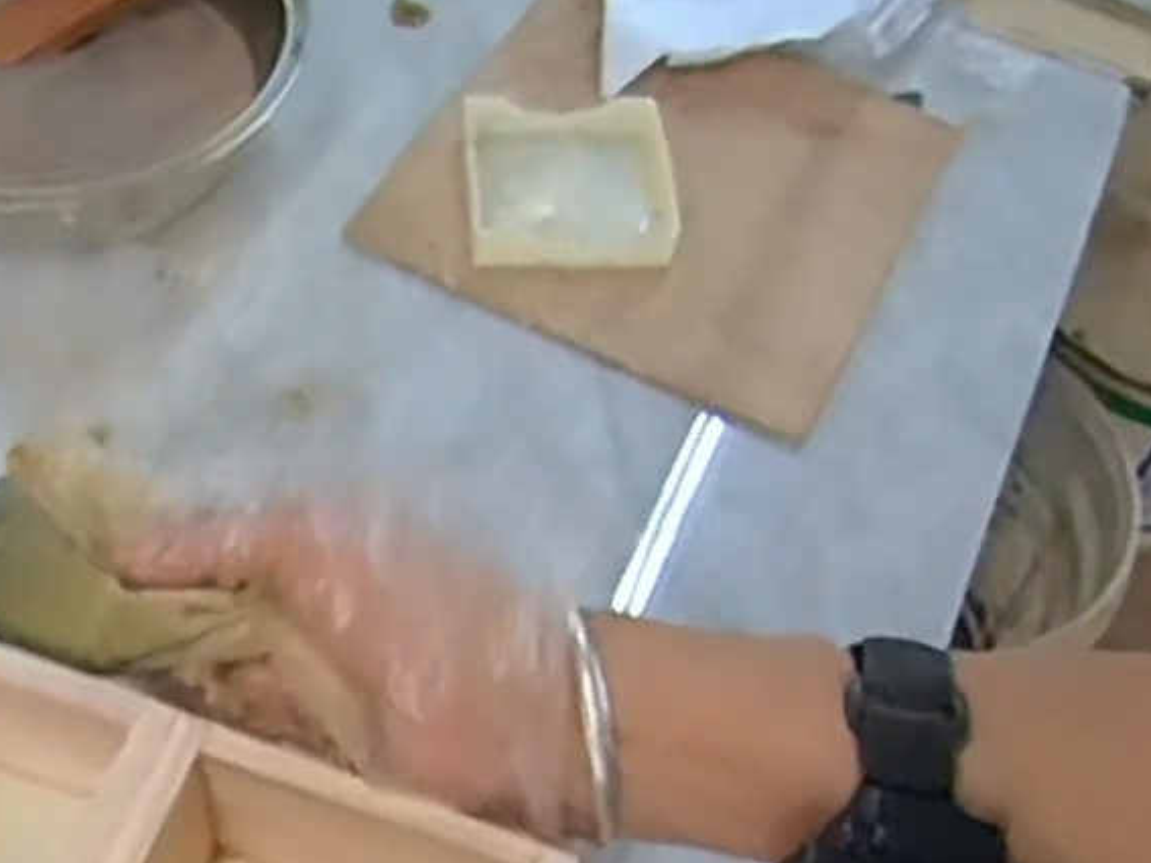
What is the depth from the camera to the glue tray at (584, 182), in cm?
57.5
